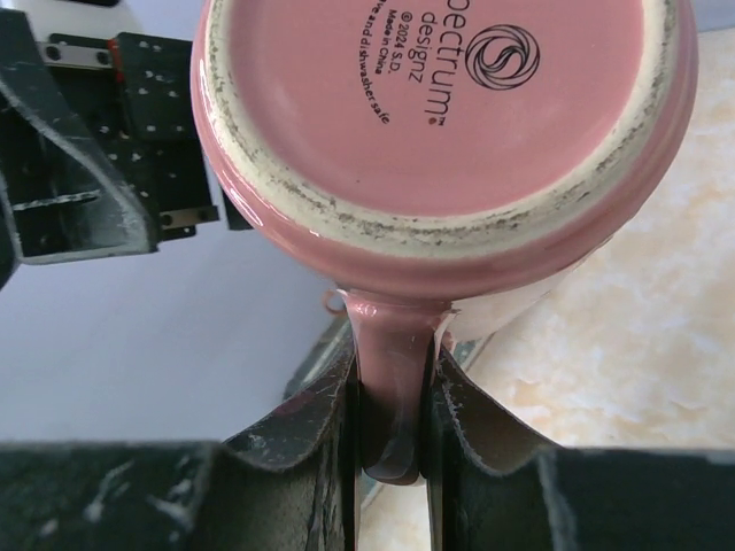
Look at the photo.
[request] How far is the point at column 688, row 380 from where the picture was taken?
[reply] 0.361 meters
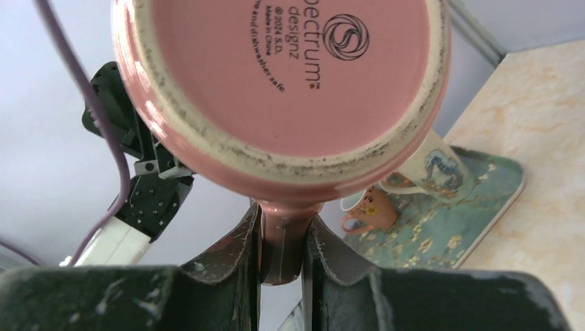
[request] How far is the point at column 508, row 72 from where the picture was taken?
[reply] 0.615 meters
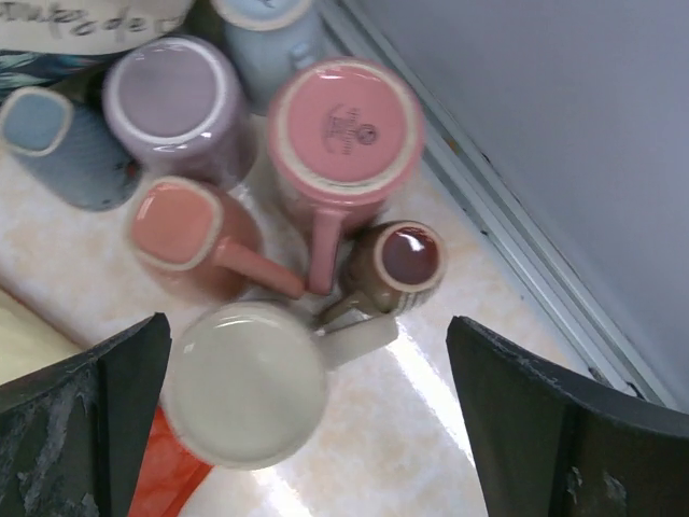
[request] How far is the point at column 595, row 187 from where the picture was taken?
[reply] 0.333 meters
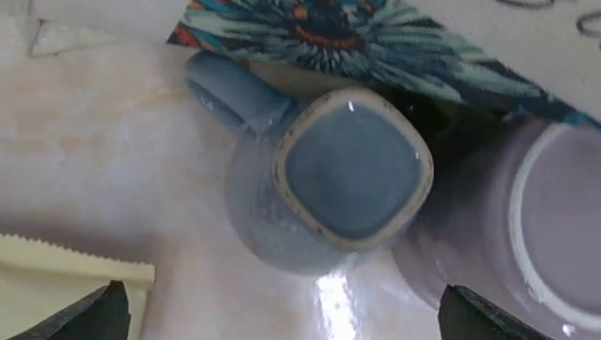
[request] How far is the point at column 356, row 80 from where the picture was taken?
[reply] 0.182 meters
